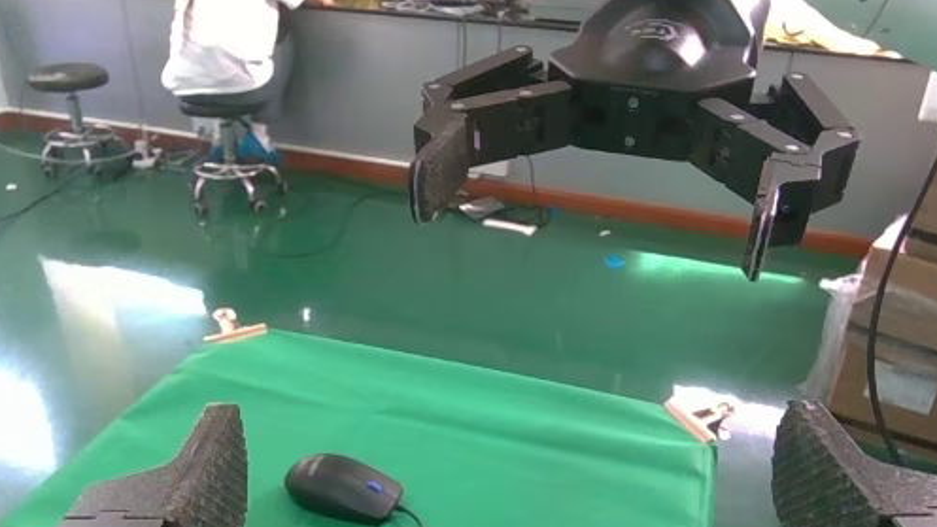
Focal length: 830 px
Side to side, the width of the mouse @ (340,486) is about 56 millimetres.
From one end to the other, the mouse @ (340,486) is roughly 108 millimetres.
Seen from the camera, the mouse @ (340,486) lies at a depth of 744 millimetres.
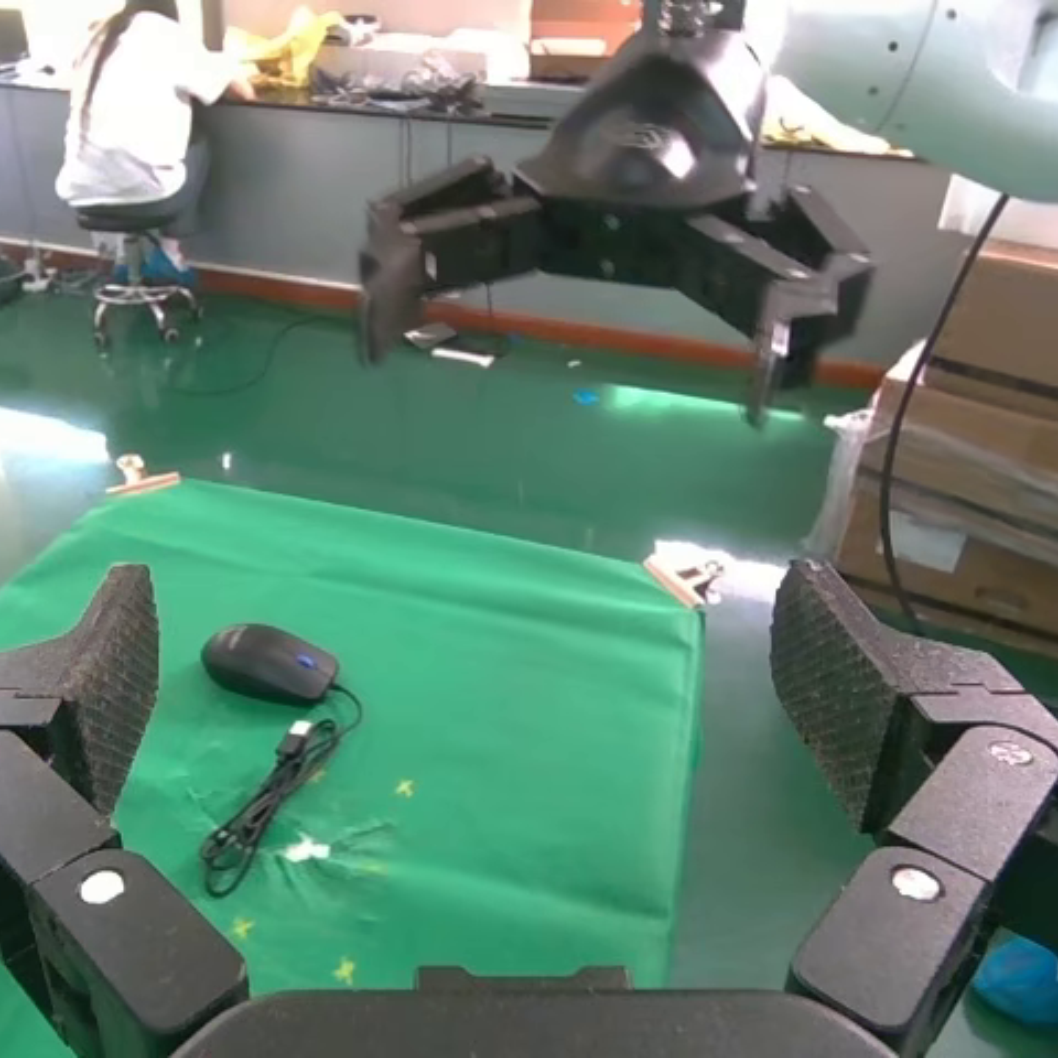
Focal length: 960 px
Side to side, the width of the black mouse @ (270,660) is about 56 millimetres.
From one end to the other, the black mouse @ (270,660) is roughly 108 millimetres.
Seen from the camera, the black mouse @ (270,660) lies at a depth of 746 millimetres.
